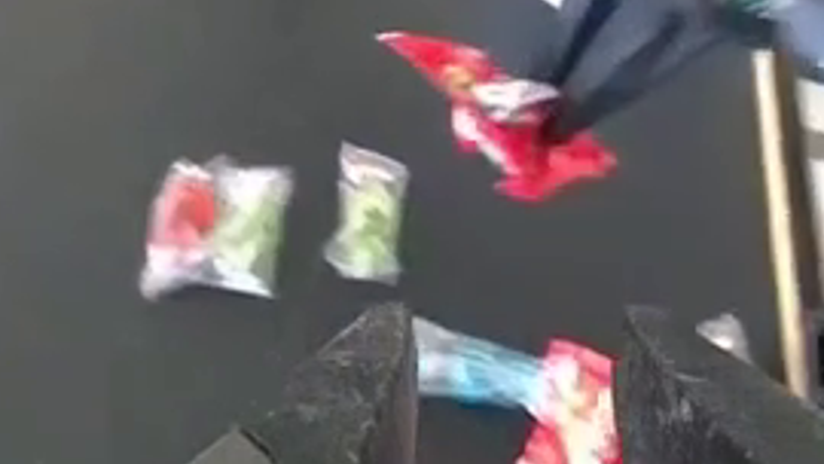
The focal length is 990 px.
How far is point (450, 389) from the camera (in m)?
0.460
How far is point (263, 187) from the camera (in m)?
0.498
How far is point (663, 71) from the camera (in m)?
0.322
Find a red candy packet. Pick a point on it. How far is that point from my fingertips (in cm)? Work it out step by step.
Where the fingertips would meet: at (525, 357), depth ≈ 11.0 cm
Red candy packet: at (505, 102), depth ≈ 32.1 cm
Forward = object depth - fingertip depth = 32.1 - 11.0 = 21.1 cm
Right of the fingertips ≈ 1.3 cm
Down from the fingertips ≈ -4.6 cm
Distance = √(forward² + right² + down²) = √(21.1² + 1.3² + (-4.6)²) = 21.6 cm
